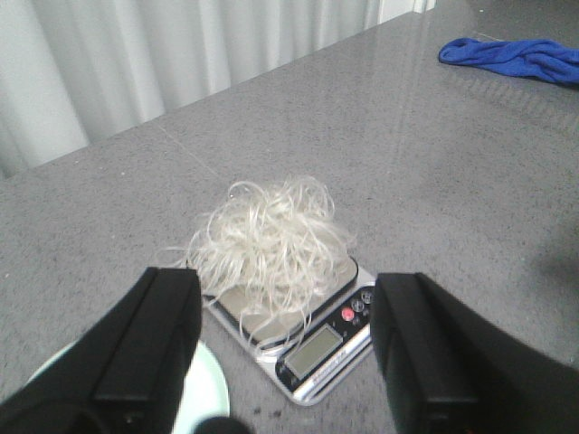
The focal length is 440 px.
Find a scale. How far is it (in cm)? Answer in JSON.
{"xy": [306, 363], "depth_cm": 39.0}
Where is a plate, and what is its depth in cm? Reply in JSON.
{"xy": [205, 395], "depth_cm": 38.3}
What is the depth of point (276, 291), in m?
0.430
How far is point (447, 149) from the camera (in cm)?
65.2
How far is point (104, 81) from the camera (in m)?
0.660
